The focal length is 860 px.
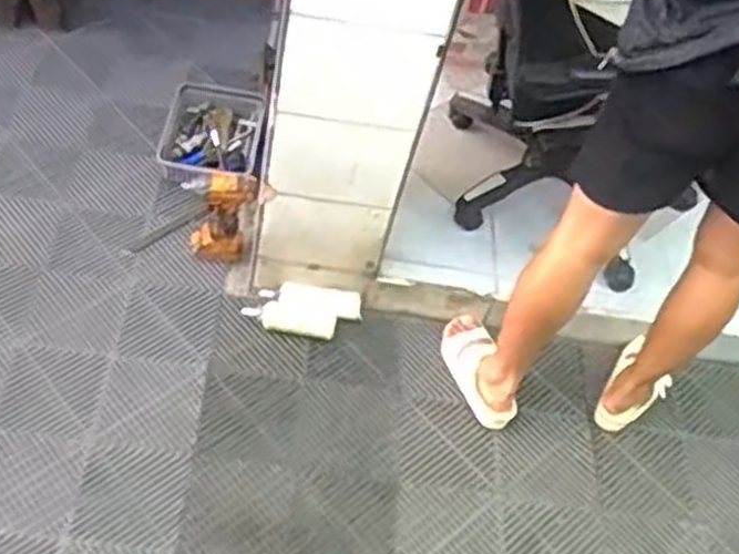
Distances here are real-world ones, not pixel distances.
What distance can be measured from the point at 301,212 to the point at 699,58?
2.601ft

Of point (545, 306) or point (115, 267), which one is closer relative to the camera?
point (545, 306)

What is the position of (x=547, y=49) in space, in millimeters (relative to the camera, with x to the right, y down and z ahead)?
(300, -390, 1527)

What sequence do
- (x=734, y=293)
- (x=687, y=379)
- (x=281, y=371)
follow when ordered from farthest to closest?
(x=687, y=379), (x=281, y=371), (x=734, y=293)

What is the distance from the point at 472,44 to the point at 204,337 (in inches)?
41.79

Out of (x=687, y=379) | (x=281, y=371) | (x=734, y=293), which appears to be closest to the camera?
(x=734, y=293)

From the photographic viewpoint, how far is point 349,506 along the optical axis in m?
1.60

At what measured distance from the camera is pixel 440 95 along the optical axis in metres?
2.09

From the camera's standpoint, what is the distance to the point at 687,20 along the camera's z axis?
1107mm

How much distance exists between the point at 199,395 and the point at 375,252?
0.45m

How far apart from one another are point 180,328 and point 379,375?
1.397ft

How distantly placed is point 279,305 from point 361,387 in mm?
245

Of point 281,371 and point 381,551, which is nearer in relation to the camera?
point 381,551

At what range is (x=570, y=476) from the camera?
171.0 cm

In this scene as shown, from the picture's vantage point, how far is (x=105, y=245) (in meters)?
1.89

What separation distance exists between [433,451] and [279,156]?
25.16 inches

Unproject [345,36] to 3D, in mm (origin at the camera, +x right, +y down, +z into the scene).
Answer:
(-43, -385, 1389)

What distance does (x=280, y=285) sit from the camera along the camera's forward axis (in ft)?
5.97

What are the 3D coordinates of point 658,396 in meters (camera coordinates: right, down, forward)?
(0.569, 0.239, 1.791)

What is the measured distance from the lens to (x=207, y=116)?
2095mm

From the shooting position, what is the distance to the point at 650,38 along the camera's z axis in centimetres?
115.1

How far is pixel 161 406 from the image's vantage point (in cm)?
166.0
